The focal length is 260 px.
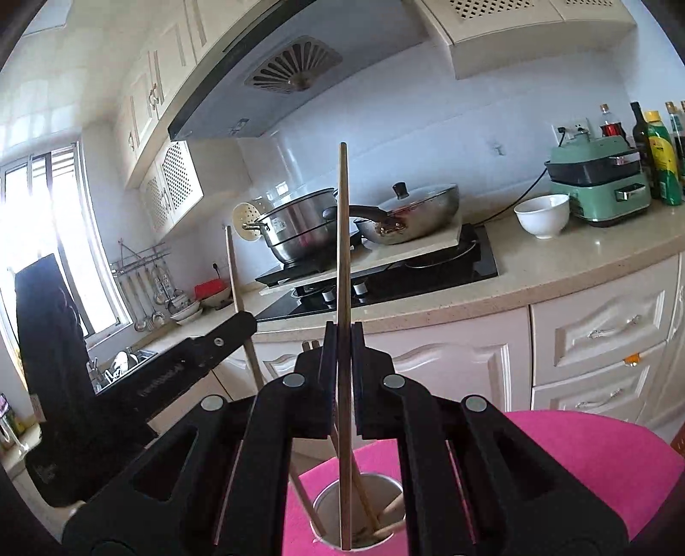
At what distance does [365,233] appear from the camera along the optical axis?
0.715 meters

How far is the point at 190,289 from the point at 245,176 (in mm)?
872

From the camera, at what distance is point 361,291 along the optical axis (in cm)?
64.9

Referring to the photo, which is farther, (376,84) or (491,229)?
(376,84)

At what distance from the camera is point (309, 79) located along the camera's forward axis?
767mm

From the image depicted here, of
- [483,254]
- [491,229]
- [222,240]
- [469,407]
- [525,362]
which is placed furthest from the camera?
[222,240]

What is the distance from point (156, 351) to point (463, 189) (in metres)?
1.476

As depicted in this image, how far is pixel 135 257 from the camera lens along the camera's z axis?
1.264 meters

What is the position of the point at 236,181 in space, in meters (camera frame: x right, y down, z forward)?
(-0.542, -0.408, 1.194)

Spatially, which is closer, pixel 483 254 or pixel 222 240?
pixel 483 254

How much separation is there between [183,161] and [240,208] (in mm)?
405

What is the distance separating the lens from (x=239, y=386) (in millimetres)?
962

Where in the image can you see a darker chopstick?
[343, 240]

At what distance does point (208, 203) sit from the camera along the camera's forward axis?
1.185 meters

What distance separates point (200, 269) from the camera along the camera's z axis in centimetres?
164.5

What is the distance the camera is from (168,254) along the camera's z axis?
1.465 meters

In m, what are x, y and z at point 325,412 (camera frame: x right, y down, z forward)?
(-0.006, 0.043, 0.068)

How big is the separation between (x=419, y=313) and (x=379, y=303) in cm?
12.8

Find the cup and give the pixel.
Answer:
[328,511]
